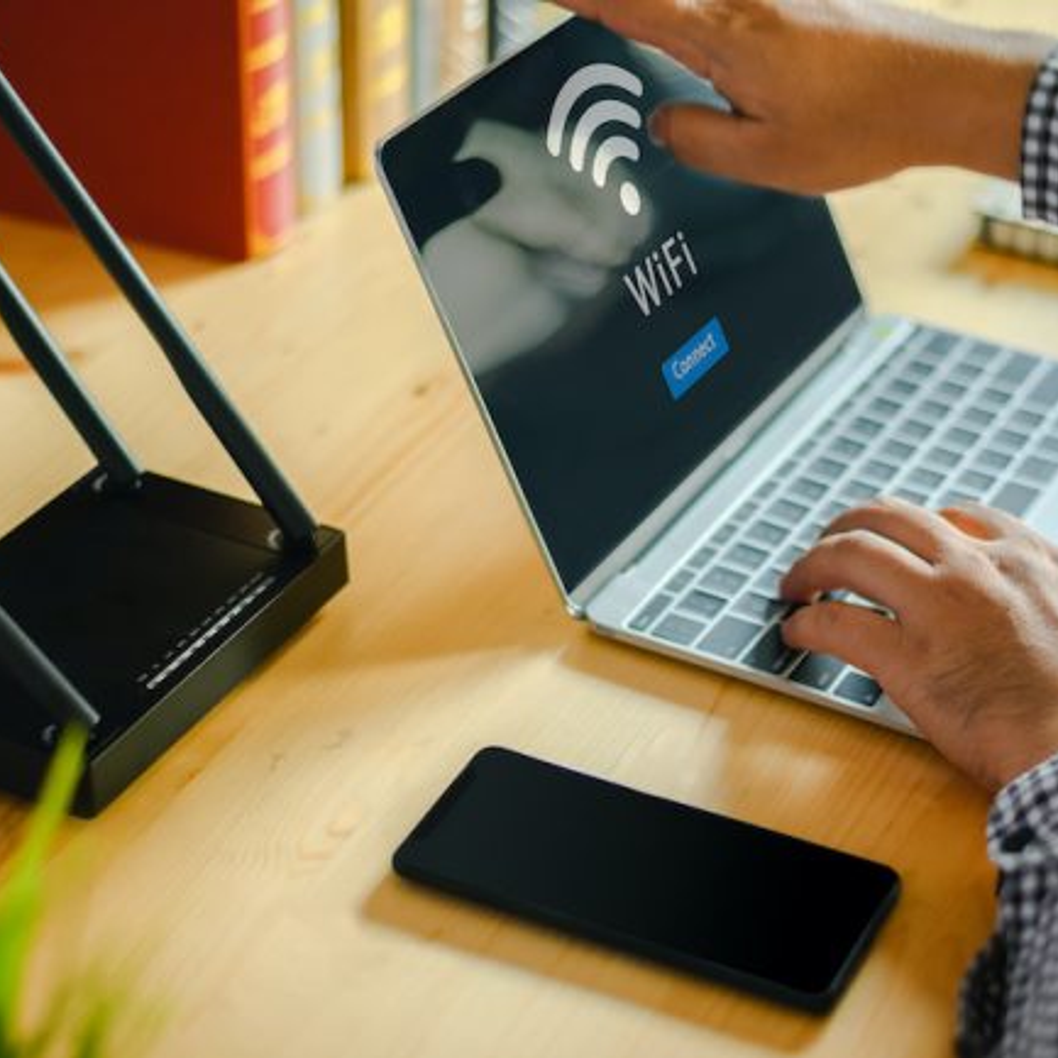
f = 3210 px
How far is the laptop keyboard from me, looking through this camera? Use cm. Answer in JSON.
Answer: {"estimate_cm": 116.1}
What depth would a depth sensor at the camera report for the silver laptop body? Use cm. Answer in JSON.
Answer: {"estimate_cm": 116.9}
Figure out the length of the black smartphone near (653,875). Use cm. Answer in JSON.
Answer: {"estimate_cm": 14.1}
